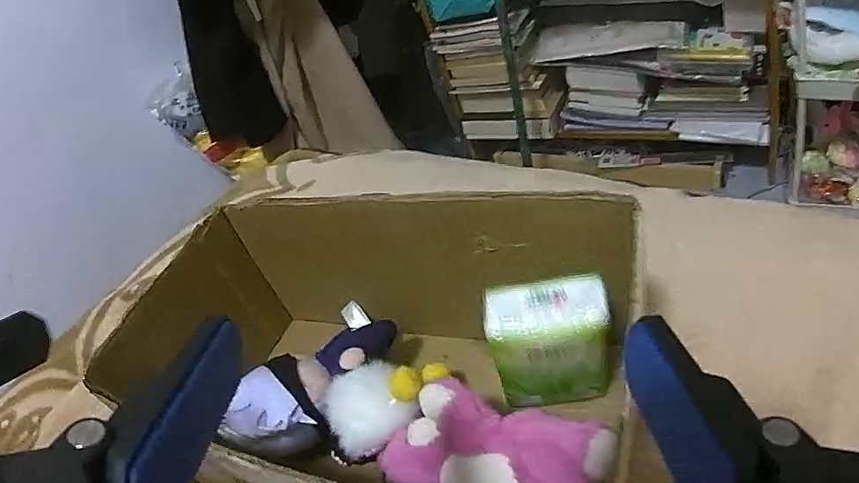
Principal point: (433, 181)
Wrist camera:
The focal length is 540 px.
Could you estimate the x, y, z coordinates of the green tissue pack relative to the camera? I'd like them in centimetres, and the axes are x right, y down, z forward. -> [4.7, 6.5, 21.7]
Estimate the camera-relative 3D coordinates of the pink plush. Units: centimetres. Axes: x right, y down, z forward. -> [3.7, 10.8, 18.1]
